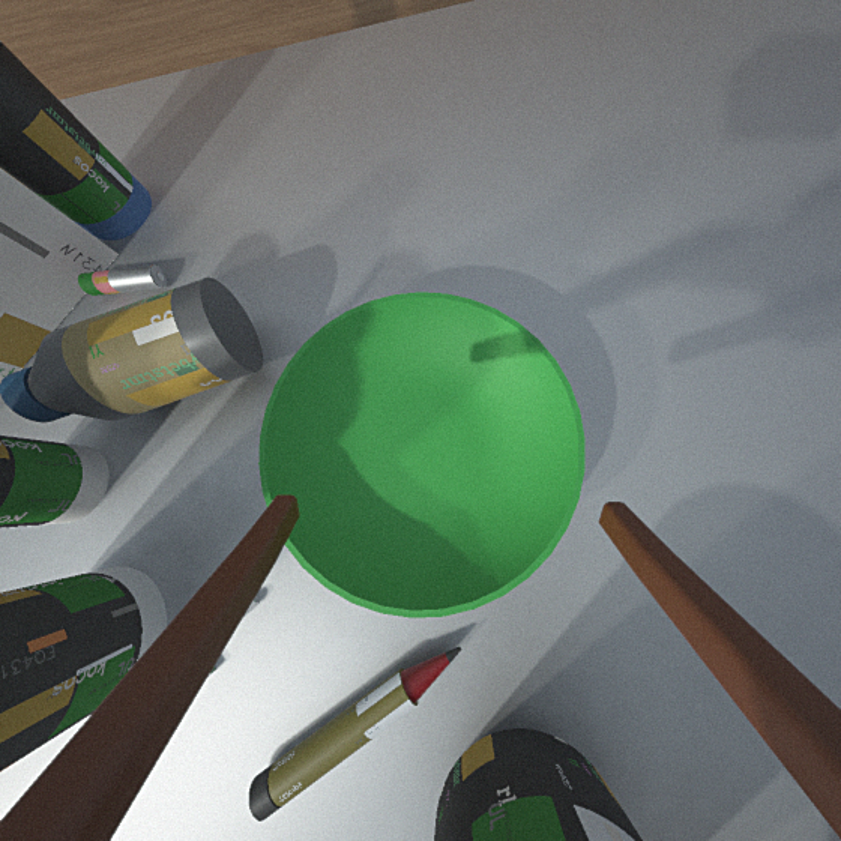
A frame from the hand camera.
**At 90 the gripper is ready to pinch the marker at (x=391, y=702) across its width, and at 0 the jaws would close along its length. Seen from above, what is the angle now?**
about 36°

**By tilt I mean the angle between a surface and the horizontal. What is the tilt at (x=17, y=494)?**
about 90°

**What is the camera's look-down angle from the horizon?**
about 77°

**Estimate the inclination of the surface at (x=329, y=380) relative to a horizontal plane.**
about 41°

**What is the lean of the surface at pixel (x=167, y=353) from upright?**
about 50°

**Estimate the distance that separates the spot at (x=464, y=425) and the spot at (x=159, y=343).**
about 16 centimetres

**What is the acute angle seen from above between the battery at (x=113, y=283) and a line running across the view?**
about 4°

